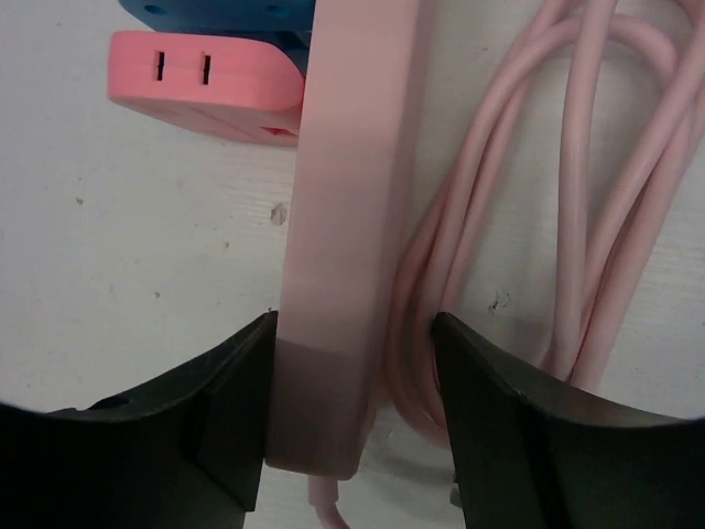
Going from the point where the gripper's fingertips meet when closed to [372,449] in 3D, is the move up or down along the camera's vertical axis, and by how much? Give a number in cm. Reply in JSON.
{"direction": "down", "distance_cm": 5.3}

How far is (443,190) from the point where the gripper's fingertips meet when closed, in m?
0.06

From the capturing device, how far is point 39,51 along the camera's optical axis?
0.20 metres

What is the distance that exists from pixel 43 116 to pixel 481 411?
8.94 inches

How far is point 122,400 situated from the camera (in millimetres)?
76

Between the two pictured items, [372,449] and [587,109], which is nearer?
[587,109]

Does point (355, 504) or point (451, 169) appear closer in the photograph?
point (451, 169)

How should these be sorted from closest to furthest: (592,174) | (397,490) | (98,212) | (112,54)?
(112,54) → (592,174) → (397,490) → (98,212)

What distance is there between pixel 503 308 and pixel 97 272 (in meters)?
0.18

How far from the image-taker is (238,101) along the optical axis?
0.362ft

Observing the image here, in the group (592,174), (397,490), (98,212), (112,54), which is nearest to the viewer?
(112,54)

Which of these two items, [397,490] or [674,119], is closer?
[674,119]

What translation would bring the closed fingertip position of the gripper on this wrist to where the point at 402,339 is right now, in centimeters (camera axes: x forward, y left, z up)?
(1.1, -1.7, -0.7)

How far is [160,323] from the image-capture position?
192 mm

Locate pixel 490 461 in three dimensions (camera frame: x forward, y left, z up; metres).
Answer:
(0.089, -0.027, -0.039)

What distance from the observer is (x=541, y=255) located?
0.500 feet

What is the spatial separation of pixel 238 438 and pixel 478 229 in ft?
0.33

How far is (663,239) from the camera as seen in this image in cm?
14.3

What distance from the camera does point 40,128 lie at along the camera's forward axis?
0.20 m

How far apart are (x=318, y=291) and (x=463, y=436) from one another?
0.05 metres

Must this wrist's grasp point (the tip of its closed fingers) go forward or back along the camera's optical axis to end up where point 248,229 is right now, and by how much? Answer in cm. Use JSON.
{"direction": "forward", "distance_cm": 2.9}

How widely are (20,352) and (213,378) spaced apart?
186 millimetres

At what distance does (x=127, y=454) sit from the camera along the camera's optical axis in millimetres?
53

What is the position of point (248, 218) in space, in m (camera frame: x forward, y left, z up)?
(0.178, 0.046, 0.022)

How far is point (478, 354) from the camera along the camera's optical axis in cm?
10.4

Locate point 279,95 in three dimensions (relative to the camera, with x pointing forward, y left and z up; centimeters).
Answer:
(11.1, 2.1, 4.5)
